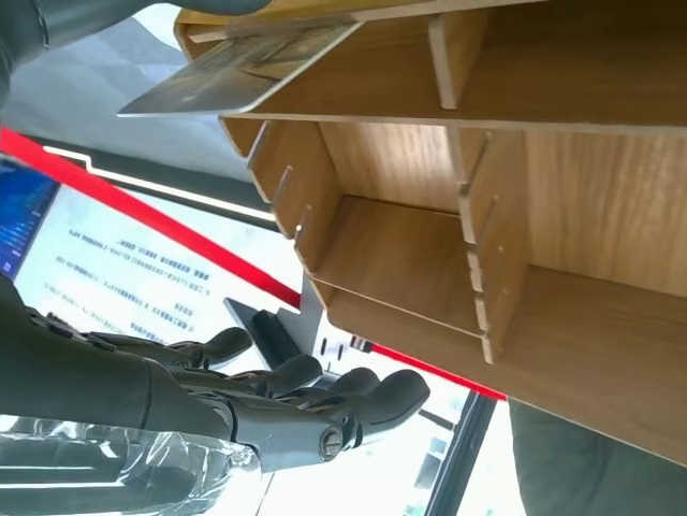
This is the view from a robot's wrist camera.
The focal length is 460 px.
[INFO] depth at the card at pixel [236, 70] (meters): 0.12
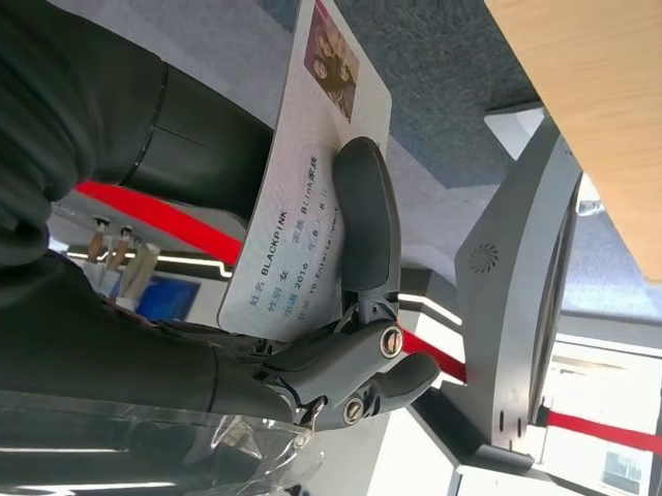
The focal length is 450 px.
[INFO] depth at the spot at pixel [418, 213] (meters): 2.37
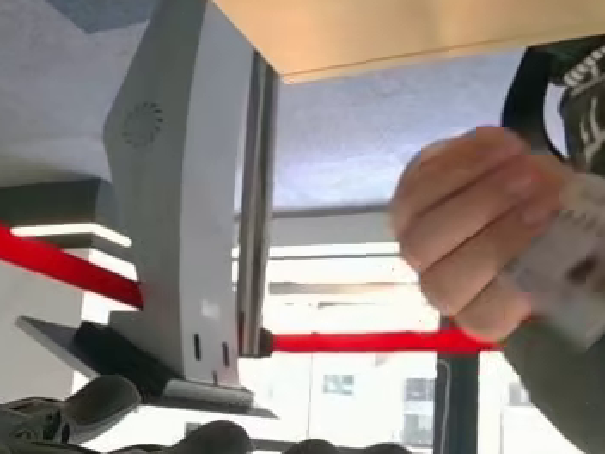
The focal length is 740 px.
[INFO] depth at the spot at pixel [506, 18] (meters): 0.57
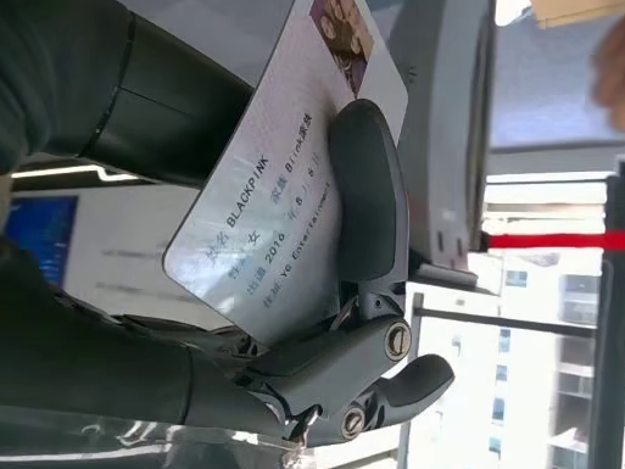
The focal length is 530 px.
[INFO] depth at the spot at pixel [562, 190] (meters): 3.30
